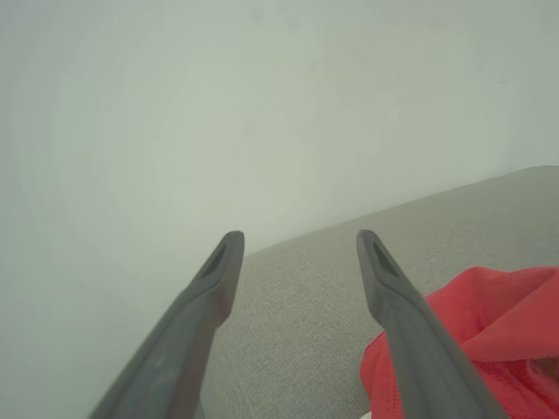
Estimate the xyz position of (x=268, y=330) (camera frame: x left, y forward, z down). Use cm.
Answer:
(1.1, 29.8, 12.8)

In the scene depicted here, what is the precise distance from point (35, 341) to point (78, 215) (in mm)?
218

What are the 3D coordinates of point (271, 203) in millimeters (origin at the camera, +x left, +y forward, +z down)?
(13, 524, -9)

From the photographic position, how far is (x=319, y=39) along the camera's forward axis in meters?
0.461

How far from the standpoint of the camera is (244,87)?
0.444 m

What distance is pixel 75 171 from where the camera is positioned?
0.402m

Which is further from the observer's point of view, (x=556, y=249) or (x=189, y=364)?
(x=556, y=249)

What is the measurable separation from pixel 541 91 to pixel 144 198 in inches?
39.39

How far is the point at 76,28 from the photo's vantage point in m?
0.356

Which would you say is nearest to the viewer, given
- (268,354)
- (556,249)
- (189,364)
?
(189,364)

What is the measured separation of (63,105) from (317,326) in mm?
394

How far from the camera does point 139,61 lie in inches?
15.31

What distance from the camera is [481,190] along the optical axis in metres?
0.572

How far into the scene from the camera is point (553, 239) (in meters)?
0.349

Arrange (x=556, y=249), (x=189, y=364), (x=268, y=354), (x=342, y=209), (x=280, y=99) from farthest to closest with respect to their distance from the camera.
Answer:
(x=342, y=209) > (x=280, y=99) > (x=556, y=249) > (x=268, y=354) > (x=189, y=364)

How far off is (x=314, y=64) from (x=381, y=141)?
0.649 ft

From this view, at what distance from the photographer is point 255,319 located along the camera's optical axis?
319 mm

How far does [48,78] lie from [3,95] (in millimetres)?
50

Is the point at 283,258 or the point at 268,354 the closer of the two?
the point at 268,354

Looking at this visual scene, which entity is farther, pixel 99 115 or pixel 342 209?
pixel 342 209

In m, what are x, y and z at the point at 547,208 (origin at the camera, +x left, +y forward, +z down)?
(-0.467, 0.445, -0.004)

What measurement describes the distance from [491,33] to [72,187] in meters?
0.826

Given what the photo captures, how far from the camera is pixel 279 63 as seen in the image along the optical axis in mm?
451
